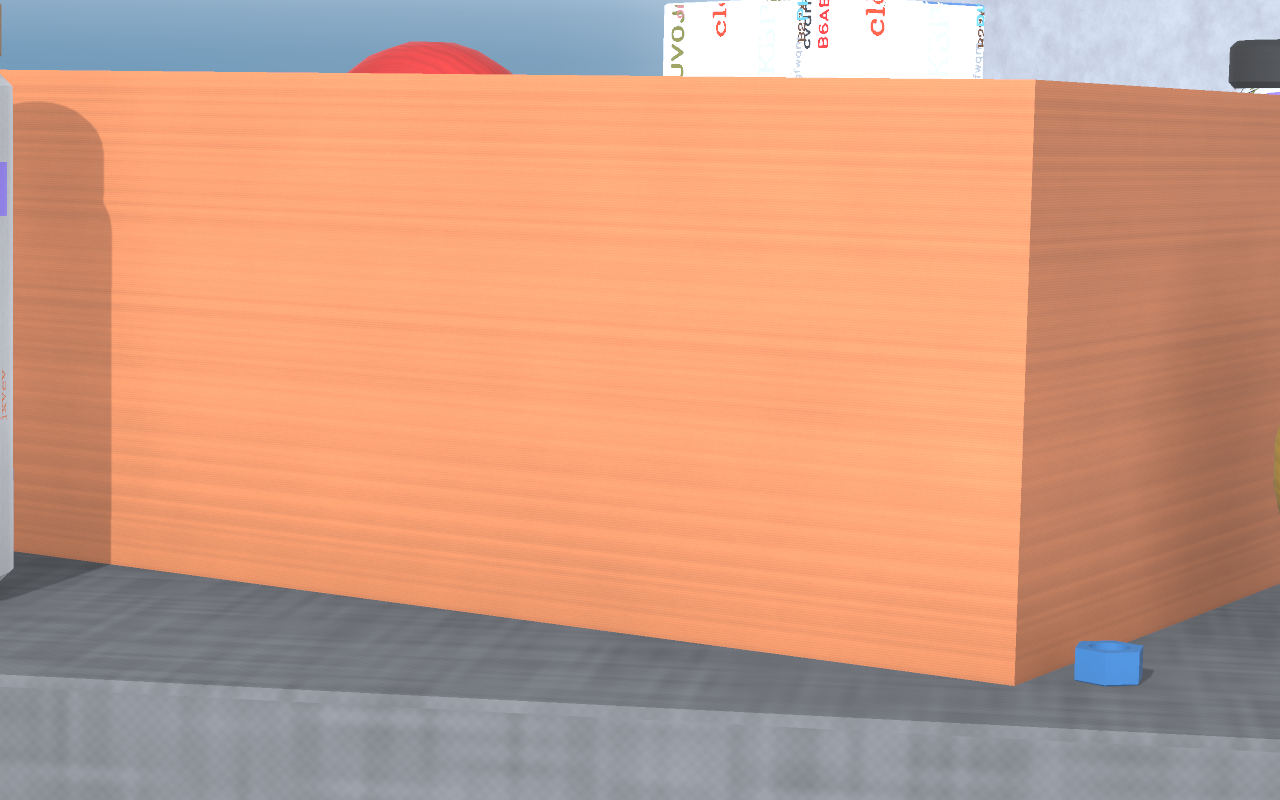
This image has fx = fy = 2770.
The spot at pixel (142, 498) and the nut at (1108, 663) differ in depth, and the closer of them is the nut at (1108, 663).
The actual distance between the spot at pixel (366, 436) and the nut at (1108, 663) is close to 0.181 m.
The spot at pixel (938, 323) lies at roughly 0.554 m from the camera.
